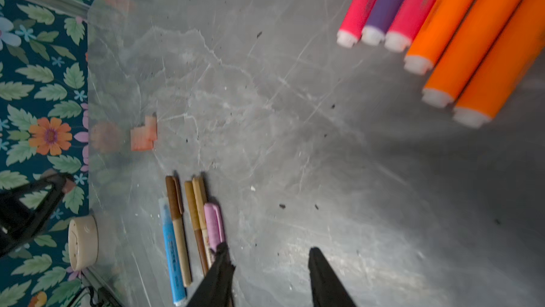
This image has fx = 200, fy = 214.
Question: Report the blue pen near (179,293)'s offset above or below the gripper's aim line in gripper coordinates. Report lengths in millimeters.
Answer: 198 down

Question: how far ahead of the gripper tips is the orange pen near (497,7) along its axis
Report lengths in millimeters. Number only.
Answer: 50

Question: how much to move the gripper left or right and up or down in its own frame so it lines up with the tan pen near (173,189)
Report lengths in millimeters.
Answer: 128 left, 92 down

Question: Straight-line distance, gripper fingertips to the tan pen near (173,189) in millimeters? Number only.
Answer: 228

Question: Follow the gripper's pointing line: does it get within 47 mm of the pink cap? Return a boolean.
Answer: False

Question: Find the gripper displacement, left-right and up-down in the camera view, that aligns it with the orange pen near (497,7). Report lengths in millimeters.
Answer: 109 right, 99 up

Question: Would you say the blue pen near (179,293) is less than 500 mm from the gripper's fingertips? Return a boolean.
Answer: True

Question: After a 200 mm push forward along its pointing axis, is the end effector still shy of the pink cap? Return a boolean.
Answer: False

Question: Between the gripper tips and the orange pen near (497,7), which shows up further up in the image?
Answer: The orange pen near (497,7)

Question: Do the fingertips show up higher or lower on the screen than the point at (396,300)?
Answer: Higher

